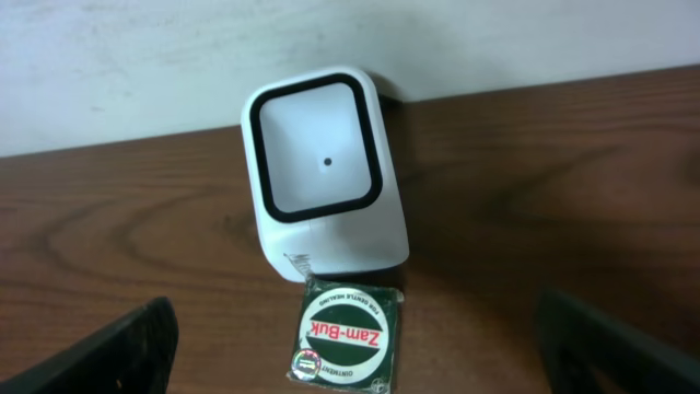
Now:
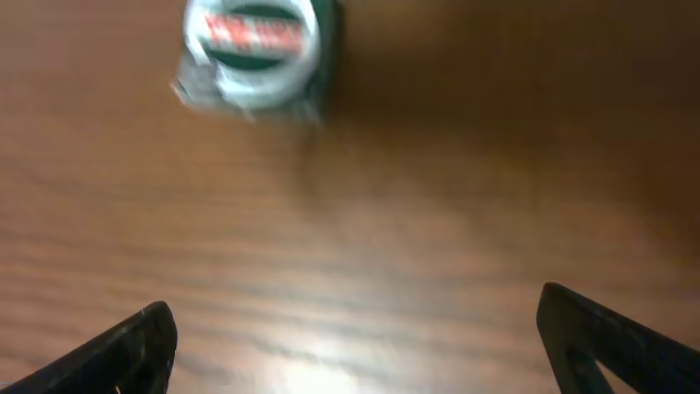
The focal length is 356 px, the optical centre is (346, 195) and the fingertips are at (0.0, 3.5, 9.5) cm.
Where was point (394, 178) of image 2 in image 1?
out of view
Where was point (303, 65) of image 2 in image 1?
[380, 359]
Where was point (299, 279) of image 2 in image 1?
out of view
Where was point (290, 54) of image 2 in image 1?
[370, 350]
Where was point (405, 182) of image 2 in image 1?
out of view
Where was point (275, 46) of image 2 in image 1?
[360, 345]
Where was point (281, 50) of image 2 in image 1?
[364, 348]
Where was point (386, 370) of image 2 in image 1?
out of view
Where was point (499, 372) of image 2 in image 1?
out of view
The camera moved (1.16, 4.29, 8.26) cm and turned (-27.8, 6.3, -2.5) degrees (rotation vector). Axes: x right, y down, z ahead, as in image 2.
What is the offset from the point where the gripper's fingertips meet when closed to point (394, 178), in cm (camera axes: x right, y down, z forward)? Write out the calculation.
Match in image 1: out of view, so can't triangulate
Estimated depth ≈ 17.4 cm
Right of the camera = (x − centre x) × depth ÷ focal length = (394 − 346) × 17.4 ÷ 356 = 2.3 cm
Down from the camera = (y − centre y) × depth ÷ focal length = (178 − 195) × 17.4 ÷ 356 = -0.8 cm
From the fingertips = (right, down, depth) − fingertips = (2.3, -0.8, 17.4) − (0.0, 3.5, 9.5) = (2.3, -4.3, 7.9) cm
Would the fingertips close on that exact spot? no
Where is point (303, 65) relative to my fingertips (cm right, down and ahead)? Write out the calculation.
Match in image 1: (380, 359)
Lens distortion: small
Without the rotation = (380, 359) rotated by (27.8, -6.3, 2.5) degrees = (336, 176)
Disparity in y = 176 − 65 = 111 px
Pixels from centre = 176 − 195 = -19 px
Depth = (focal length × move down − pixels from centre × move ahead) ÷ disparity = (356 × 4.29 − (-19) × 8.26) ÷ 111 = (1527.24 − (-156.94)) ÷ 111 = 1684.18 ÷ 111 = 15.2 cm
Right of the camera = (x − centre x) × depth ÷ focal length = (303 − 346) × 15.2 ÷ 356 = -1.8 cm
Down from the camera = (y − centre y) × depth ÷ focal length = (65 − 195) × 15.2 ÷ 356 = -5.6 cm
From the fingertips = (right, down, depth) − fingertips = (-1.8, -5.6, 15.2) − (0.0, 3.5, 9.5) = (-1.8, -9.1, 5.7) cm
Would the fingertips close on that exact spot? no
